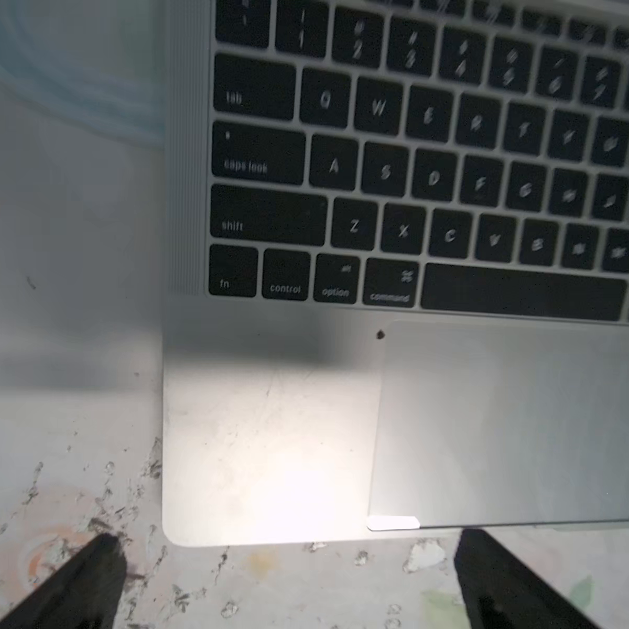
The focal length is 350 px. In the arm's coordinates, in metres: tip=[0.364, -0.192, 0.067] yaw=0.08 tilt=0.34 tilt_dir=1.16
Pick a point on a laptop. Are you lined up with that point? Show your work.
Laptop: at (266, 435)
Going straight down, the gripper lands at: (271, 446)
Offset right in the picture ~ -0.002 m
Offset up in the picture ~ 0.004 m
Picture right, in the arm's axes = (cos(yaw), sin(yaw)) = (cos(0.08), sin(0.08)) = (0.997, 0.080)
Picture up, in the arm's axes = (-sin(yaw), cos(yaw)) = (-0.080, 0.997)
Move = offset right * picture right + offset up * picture up = -0.002 * (0.997, 0.080) + 0.004 * (-0.080, 0.997) = (-0.002, 0.004) m
Target = tip + move = (0.364, -0.192) + (-0.002, 0.004) = (0.362, -0.188) m
Distance to move = sqrt((-0.002)**2 + 0.004**2) = 0.004 m
Lined up (within 0.02 m)? 0.004 < 0.02, so yes
